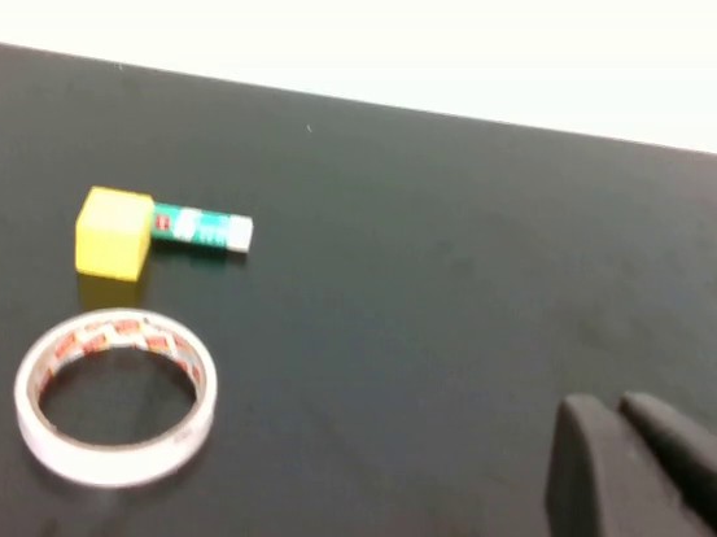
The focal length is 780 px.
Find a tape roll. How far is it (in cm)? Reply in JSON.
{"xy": [90, 465], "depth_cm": 34.2}
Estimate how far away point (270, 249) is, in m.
0.491
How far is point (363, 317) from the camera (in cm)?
45.9
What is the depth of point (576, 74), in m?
0.646
